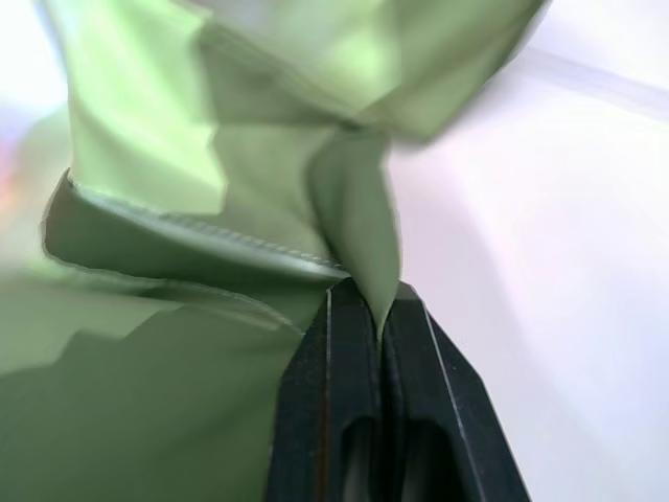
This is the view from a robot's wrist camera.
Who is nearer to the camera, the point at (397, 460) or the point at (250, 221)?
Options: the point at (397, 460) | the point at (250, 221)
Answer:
the point at (397, 460)
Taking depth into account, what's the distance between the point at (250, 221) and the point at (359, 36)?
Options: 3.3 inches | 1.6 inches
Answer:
3.3 inches
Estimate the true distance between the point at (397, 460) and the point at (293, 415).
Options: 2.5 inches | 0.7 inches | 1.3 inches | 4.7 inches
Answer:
0.7 inches
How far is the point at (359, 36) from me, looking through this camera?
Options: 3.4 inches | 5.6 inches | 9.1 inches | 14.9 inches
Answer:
5.6 inches
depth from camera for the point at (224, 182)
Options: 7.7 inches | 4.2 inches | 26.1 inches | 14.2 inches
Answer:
4.2 inches
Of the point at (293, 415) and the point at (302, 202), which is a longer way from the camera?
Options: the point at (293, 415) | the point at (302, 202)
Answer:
the point at (302, 202)
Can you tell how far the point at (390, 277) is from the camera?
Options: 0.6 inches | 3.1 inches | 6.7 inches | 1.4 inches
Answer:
3.1 inches
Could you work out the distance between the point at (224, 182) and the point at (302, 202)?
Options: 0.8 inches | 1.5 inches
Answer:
0.8 inches
